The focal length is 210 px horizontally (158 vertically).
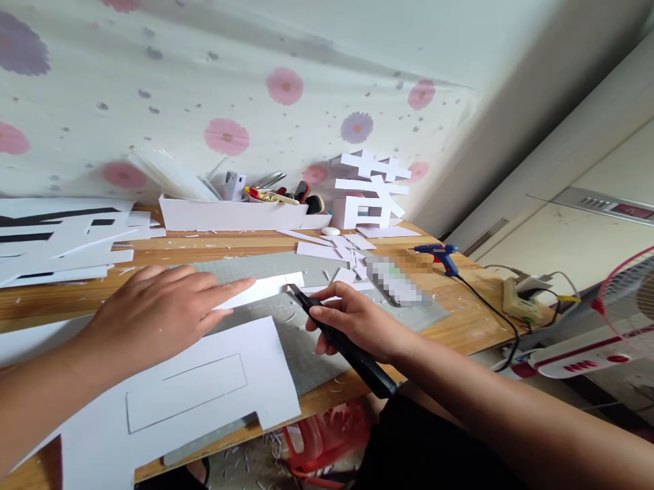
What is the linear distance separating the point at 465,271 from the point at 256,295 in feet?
1.891

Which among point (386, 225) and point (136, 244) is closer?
point (136, 244)

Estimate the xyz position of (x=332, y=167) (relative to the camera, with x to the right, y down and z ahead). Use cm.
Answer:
(1.5, -28.9, 59.2)

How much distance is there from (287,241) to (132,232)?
11.42 inches

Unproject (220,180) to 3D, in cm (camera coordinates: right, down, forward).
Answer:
(-27.3, -22.0, 52.8)

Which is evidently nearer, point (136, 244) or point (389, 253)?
point (136, 244)

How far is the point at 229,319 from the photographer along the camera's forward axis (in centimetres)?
29.1

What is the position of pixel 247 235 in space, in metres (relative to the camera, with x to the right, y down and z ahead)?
(-0.191, -0.030, 0.501)

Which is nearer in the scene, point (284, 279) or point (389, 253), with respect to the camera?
point (284, 279)

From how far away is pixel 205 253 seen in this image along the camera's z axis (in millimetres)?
408

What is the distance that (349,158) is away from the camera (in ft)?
1.785

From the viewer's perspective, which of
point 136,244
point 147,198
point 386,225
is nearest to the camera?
point 136,244

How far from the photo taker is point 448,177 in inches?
32.28

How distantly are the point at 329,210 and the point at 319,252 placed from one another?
0.238 metres

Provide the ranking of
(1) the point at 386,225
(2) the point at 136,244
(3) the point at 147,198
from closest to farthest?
(2) the point at 136,244, (3) the point at 147,198, (1) the point at 386,225

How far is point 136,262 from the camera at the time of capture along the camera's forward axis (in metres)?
0.346

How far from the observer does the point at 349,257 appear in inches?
19.78

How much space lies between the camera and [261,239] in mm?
498

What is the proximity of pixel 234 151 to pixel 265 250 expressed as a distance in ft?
1.081

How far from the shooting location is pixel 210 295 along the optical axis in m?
0.190

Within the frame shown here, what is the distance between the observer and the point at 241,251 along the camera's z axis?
439mm

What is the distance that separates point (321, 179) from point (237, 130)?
26.6cm

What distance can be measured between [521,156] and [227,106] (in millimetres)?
984
